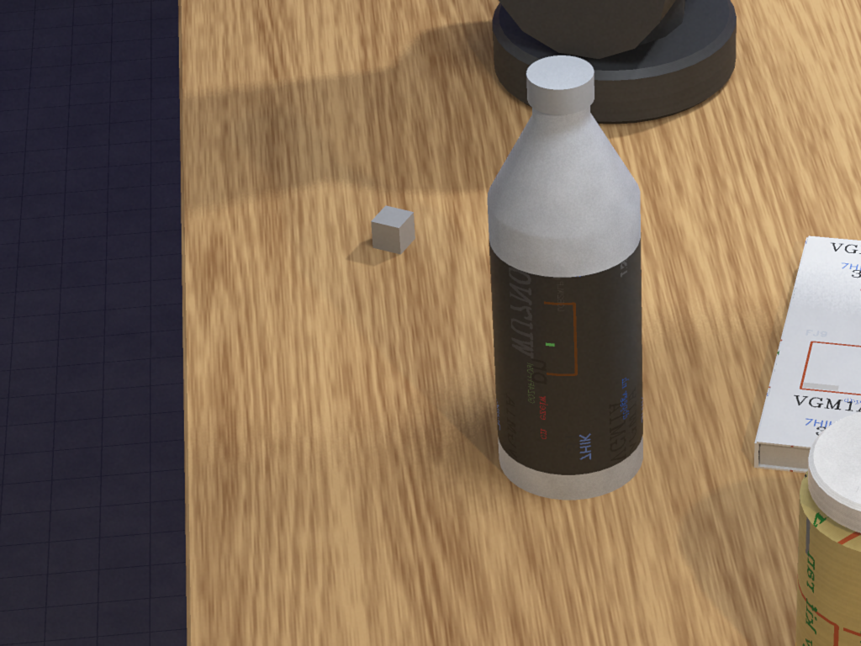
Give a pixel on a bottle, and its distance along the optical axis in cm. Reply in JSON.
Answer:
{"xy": [566, 296], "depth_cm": 136.2}

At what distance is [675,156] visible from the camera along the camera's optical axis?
66.03 inches

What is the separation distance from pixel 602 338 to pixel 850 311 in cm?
19.2

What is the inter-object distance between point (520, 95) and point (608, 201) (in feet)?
1.269

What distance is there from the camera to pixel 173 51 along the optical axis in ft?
12.169

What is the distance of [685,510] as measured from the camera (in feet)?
4.651

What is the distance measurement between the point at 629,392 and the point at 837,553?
0.197 metres

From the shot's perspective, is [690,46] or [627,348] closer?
[627,348]

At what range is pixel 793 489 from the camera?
4.682 ft

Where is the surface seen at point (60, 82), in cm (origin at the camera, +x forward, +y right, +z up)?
(366.2, -45.1, 29.4)

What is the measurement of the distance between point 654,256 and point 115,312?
1.714 metres

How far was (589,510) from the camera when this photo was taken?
1.422 metres

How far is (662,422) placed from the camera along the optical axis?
58.08 inches

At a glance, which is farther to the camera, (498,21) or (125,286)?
(125,286)

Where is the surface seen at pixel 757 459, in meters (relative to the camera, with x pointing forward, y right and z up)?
(1.439, 0.157, -0.065)

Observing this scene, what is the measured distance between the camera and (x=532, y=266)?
4.451ft

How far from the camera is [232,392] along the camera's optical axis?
1514mm

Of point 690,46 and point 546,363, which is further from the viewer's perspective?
point 690,46
